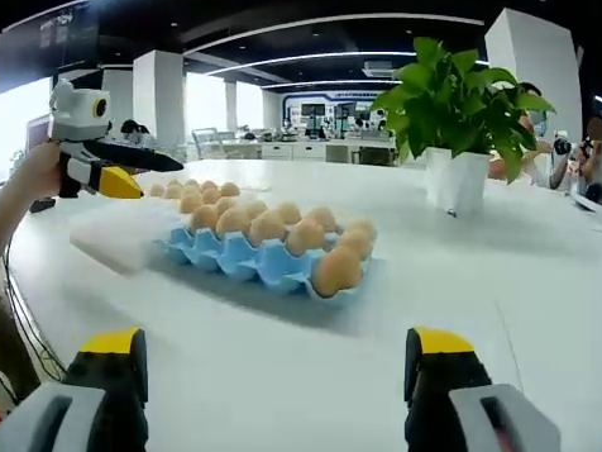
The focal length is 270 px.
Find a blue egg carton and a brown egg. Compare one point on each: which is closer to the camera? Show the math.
Blue egg carton: at (194, 250), depth ≈ 27.1 cm
Brown egg: at (338, 271), depth ≈ 20.6 cm
Depths: 20.6 < 27.1
Closer: brown egg
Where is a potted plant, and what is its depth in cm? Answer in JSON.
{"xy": [455, 109], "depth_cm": 38.0}
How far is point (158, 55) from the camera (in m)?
3.704
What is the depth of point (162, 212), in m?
0.417
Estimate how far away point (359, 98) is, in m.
5.302
